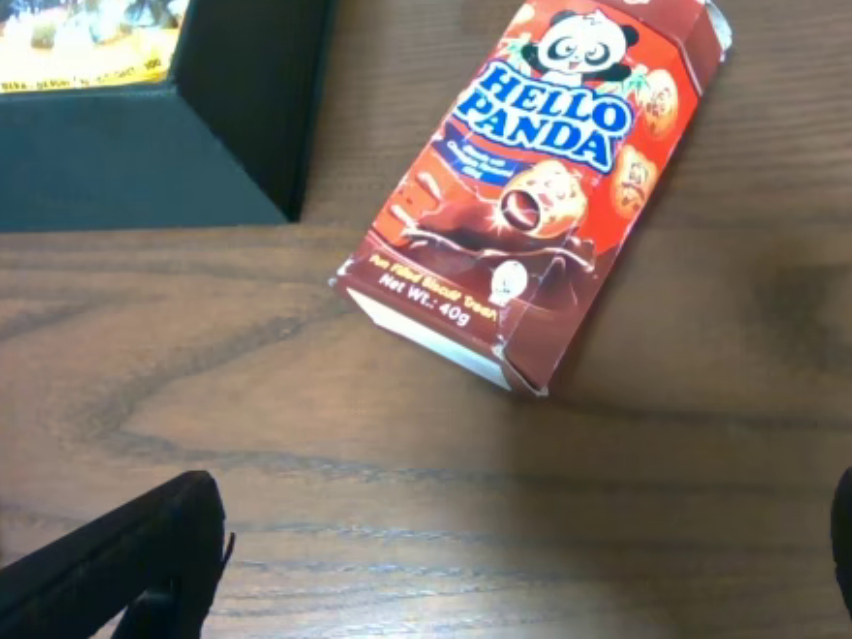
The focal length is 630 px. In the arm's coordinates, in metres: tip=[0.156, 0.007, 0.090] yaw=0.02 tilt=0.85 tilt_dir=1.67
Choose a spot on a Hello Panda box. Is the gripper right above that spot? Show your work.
Hello Panda box: pixel (477, 268)
Spot straight below the gripper: (547, 542)
Gap right in the picture ≈ -0.017 m
Gap up in the picture ≈ 0.070 m
Picture right, in the arm's axes = (cos(yaw), sin(yaw)) = (cos(0.02), sin(0.02)) = (1.000, 0.020)
Picture up, in the arm's axes = (-sin(yaw), cos(yaw)) = (-0.020, 1.000)
Move = gap right × picture right + gap up × picture up = -0.017 × (1.000, 0.020) + 0.070 × (-0.020, 1.000) = (-0.018, 0.070) m
Target = tip + move = (0.156, 0.007) + (-0.018, 0.070) = (0.138, 0.077) m
Distance to move = √((-0.018)² + 0.070²) = 0.072 m
Lined up (within 0.02 m)? 0.072 ≥ 0.02, so no
